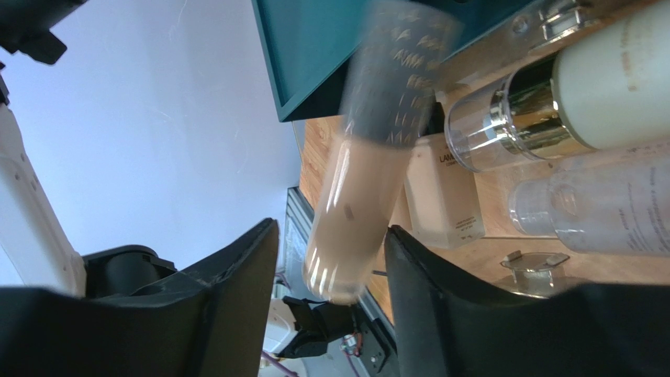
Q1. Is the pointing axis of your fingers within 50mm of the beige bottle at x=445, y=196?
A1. no

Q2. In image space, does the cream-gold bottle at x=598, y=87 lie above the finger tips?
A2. yes

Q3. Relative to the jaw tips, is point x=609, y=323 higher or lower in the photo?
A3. lower

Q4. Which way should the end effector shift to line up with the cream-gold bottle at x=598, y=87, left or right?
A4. right

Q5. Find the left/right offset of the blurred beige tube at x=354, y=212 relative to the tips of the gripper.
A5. right: 11mm

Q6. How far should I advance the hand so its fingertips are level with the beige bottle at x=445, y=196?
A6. 45mm

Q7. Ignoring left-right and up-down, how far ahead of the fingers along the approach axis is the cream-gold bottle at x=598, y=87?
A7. 12mm

